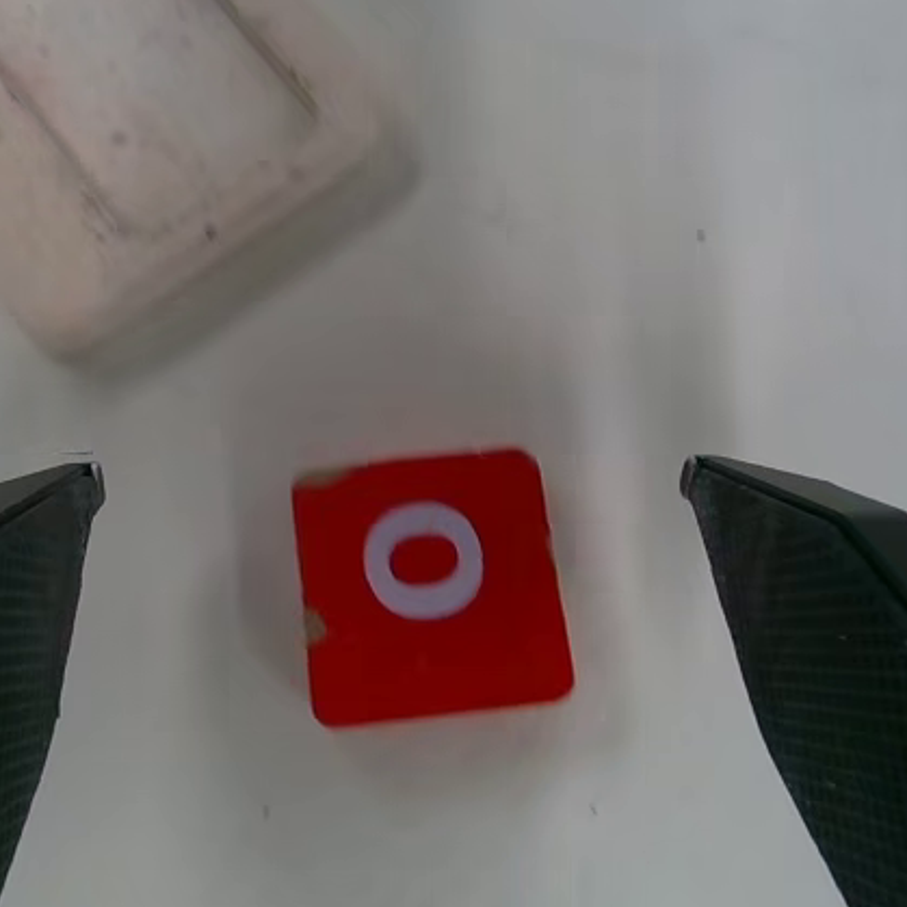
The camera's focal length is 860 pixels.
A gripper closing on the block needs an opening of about 32 mm.
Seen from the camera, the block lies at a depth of 108 mm.
